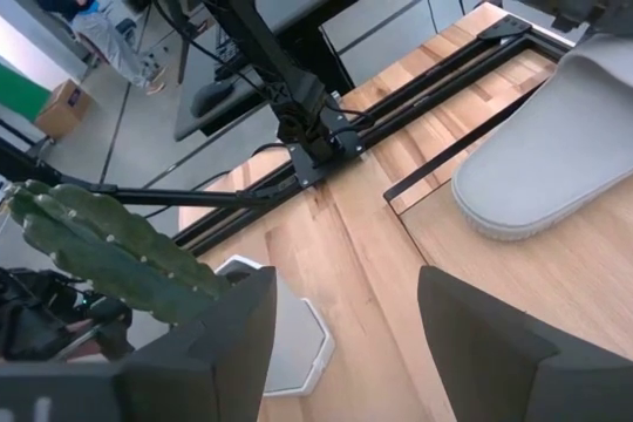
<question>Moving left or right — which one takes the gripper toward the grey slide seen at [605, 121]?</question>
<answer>right</answer>
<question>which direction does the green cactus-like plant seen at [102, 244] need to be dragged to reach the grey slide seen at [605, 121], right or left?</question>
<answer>right</answer>
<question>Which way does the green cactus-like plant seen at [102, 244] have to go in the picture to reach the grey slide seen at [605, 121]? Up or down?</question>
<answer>up</answer>
